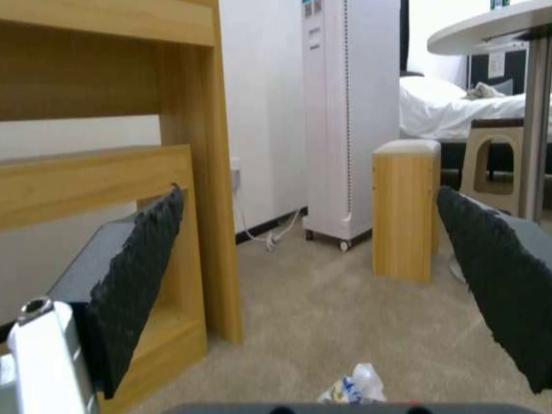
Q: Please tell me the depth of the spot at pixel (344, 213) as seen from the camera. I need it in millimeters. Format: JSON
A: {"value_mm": 1501}
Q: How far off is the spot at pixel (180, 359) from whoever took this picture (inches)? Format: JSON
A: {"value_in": 34.7}
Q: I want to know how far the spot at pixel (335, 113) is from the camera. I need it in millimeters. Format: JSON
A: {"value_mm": 1453}
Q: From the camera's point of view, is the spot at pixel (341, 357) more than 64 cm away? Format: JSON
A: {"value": true}
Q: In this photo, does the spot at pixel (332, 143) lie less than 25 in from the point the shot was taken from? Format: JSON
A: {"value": false}
